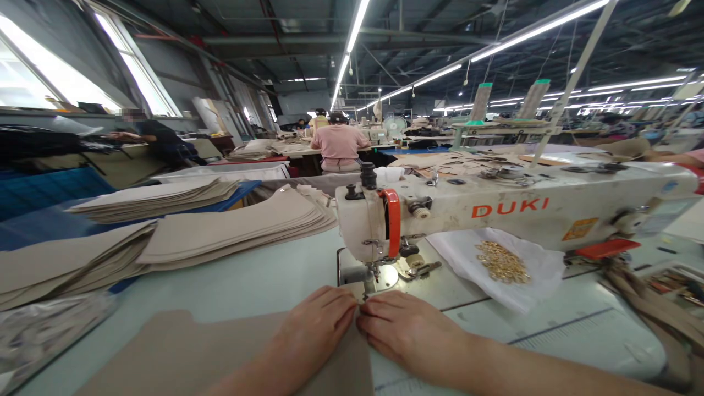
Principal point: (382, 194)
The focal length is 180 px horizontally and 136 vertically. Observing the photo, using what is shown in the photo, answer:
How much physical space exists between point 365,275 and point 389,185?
0.734 feet

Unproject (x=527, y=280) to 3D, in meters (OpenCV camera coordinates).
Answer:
(0.237, 0.186, 0.289)

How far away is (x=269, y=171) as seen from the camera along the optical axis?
1.174 metres

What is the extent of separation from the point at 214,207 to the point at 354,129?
1.344m

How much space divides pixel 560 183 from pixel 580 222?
0.109m

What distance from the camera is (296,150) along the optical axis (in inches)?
68.57

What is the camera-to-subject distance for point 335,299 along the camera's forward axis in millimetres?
216

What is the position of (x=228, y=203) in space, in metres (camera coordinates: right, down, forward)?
(-0.508, 0.038, 0.581)

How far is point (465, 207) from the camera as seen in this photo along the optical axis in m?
0.201

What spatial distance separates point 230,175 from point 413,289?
1350 millimetres

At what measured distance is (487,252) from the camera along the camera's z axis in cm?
35.3

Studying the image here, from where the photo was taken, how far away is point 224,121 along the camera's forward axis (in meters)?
4.643

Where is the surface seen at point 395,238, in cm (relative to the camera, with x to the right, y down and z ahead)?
(1.2, 5.2, 16.1)

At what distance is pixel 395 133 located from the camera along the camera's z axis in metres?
2.337

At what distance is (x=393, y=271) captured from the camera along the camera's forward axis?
31.3 cm

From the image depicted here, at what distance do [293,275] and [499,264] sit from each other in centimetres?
37.0

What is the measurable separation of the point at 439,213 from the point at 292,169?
1.648 m

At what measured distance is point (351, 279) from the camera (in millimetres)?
301
